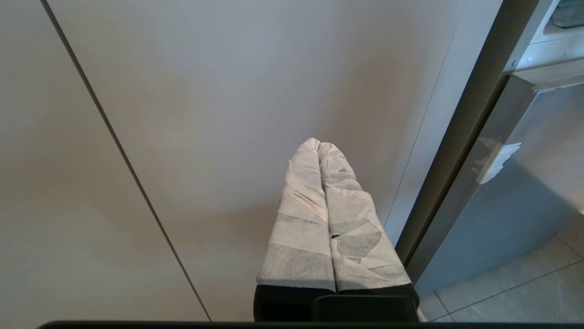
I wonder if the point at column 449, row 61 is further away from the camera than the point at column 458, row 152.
no
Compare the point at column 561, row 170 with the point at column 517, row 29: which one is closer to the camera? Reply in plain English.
It looks like the point at column 517, row 29 is nearer.
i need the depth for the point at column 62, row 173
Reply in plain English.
14.1in, roughly.
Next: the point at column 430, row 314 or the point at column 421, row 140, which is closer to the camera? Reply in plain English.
Closer: the point at column 421, row 140
